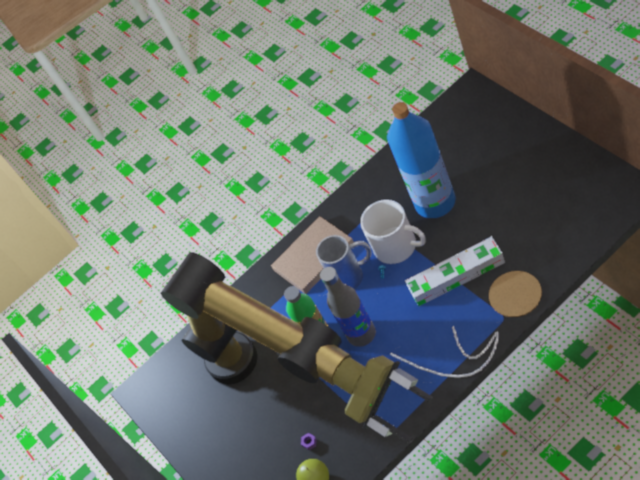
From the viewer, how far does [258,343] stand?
231.8 centimetres

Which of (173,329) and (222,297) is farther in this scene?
(173,329)

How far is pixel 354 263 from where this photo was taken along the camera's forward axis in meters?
2.28

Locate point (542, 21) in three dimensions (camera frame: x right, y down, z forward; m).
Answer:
(0.679, -0.667, 3.428)

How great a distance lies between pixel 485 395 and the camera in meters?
2.80

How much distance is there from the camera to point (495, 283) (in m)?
2.22

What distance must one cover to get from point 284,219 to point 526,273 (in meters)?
1.21

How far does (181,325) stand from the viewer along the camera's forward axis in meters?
3.21

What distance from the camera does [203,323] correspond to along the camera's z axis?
2.08 metres

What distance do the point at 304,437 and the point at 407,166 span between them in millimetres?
565

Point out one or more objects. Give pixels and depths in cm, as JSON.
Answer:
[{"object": "box", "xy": [455, 271], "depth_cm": 222.4}]

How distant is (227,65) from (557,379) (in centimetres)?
161.3

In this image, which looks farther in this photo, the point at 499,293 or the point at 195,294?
the point at 499,293

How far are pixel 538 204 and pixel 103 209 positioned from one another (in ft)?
5.53

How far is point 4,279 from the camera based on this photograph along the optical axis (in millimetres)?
3371

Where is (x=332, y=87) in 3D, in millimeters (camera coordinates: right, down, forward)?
(39, -481, 3541)

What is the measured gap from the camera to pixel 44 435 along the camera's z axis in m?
3.14

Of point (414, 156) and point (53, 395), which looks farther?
point (414, 156)
